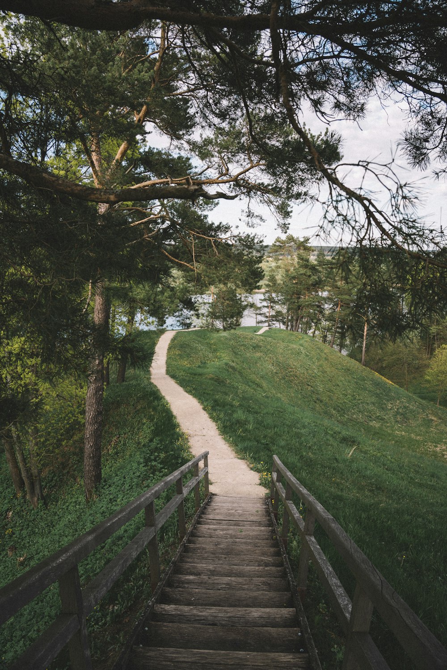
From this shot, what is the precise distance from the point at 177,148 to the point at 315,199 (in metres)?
7.45

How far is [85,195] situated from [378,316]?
3035 mm

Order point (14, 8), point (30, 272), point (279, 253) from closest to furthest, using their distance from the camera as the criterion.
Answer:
1. point (14, 8)
2. point (30, 272)
3. point (279, 253)

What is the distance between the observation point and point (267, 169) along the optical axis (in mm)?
5844

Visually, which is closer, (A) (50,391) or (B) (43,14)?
(B) (43,14)

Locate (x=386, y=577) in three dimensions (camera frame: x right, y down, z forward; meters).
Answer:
(1.95, 2.89, 4.04)

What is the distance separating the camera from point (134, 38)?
657 centimetres

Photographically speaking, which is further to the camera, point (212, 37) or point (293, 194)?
point (293, 194)

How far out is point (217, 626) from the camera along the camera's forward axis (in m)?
2.66

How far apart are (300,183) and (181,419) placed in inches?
341

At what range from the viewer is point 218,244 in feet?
30.3

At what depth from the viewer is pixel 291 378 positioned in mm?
25406

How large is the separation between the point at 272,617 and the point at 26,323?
12.0ft

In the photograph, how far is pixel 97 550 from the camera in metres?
5.78

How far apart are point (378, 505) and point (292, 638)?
223 inches

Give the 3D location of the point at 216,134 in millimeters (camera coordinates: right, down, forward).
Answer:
(-171, -4645, 7859)

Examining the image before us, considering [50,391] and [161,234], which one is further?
[50,391]

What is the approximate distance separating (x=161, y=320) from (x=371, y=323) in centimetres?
1488

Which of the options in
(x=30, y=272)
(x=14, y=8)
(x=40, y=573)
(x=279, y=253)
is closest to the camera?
(x=40, y=573)

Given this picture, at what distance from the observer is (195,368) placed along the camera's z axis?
2136 cm

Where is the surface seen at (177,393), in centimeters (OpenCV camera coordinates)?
(-210, 267, 1554)

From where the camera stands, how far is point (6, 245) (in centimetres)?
356

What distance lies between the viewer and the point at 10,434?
7078 mm
